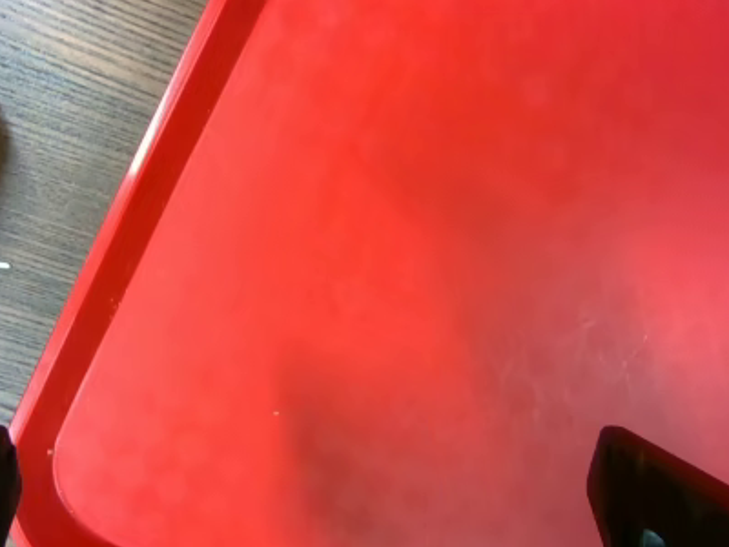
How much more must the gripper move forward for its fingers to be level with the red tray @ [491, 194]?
0.139 meters.

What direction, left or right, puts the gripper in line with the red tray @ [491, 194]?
Right.

